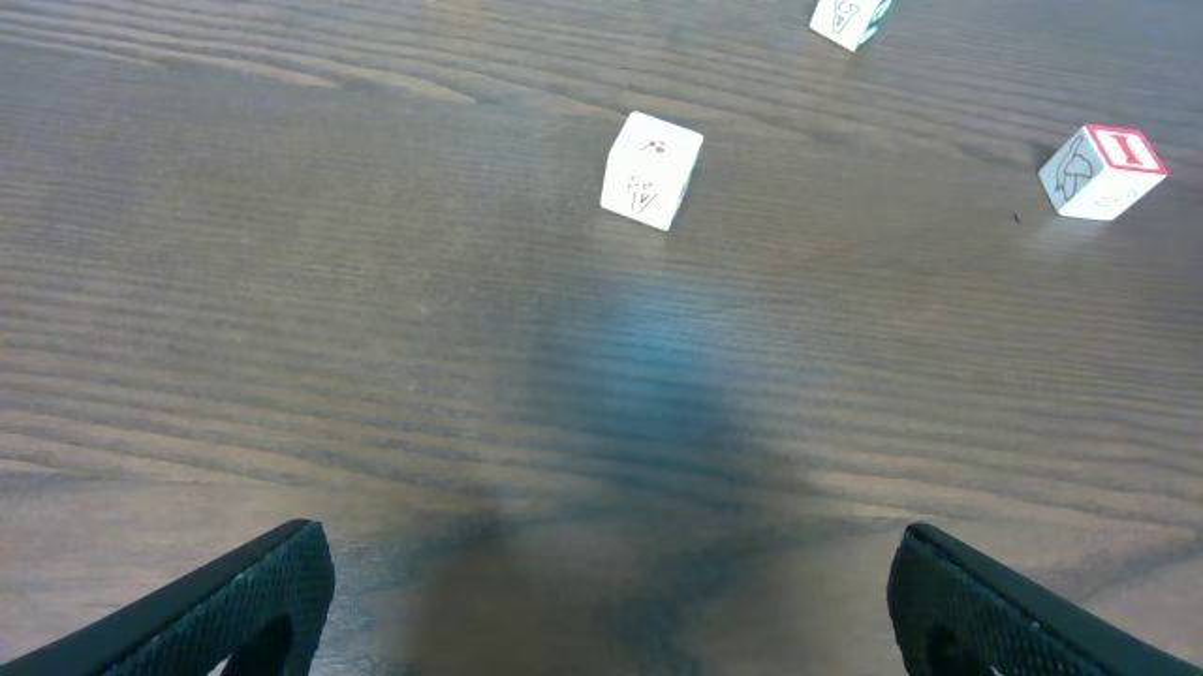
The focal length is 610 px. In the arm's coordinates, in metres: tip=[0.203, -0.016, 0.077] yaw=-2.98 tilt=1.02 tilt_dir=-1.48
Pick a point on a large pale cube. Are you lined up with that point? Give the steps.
Large pale cube: at (841, 27)
Where the gripper would land if lowered vertically: (560, 628)
Gap right in the image ≈ 0.138 m
Gap up in the image ≈ 0.303 m
Image right, in the arm's axes = (cos(yaw), sin(yaw)) = (cos(-2.98), sin(-2.98)) = (-0.987, -0.161)
Image up, in the arm's axes = (-sin(yaw), cos(yaw)) = (0.161, -0.987)
Move = gap right × image right + gap up × image up = 0.138 × (-0.987, -0.161) + 0.303 × (0.161, -0.987) = (-0.087, -0.321) m
New position = tip + move = (0.203, -0.016) + (-0.087, -0.321) = (0.116, -0.337) m
Length of the move = √((-0.087)² + (-0.321)²) = 0.333 m
Lined up (within 0.02 m)? 0.333 ≥ 0.02, so no
